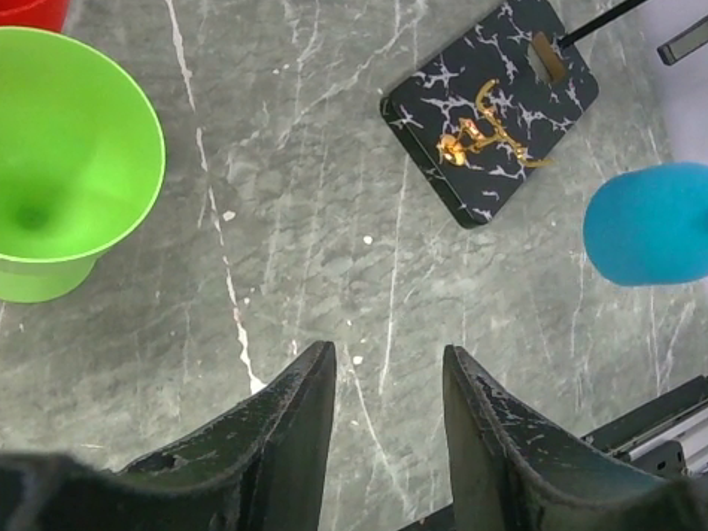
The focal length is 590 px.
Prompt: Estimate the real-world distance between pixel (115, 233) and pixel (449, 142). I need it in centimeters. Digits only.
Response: 32.6

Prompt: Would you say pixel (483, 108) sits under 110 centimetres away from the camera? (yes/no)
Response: Yes.

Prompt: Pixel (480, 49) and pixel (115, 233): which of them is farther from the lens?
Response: pixel (480, 49)

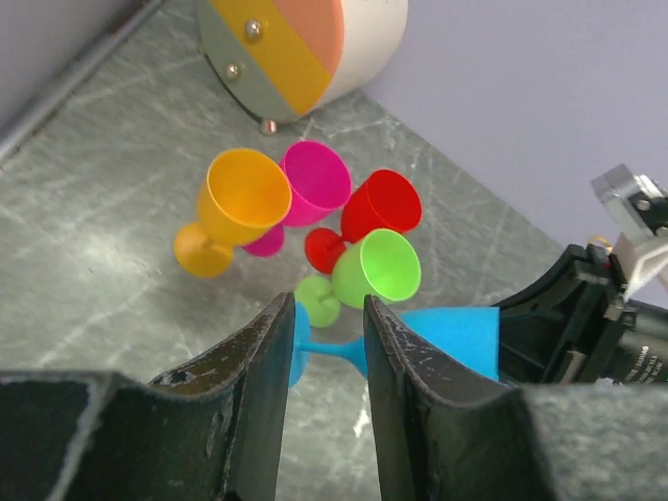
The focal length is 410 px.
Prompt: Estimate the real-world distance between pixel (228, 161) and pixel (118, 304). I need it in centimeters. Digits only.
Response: 20.1

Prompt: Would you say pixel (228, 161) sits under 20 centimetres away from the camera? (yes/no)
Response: No.

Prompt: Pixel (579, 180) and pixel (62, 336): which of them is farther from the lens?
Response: pixel (579, 180)

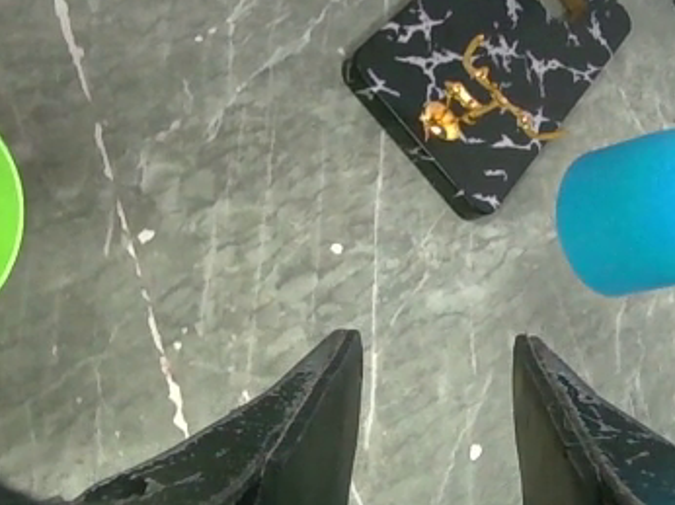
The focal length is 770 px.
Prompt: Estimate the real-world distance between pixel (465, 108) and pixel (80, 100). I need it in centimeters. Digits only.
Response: 23.7

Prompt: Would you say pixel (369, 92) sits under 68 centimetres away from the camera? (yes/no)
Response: Yes.

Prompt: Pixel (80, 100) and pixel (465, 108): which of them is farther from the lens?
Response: pixel (465, 108)

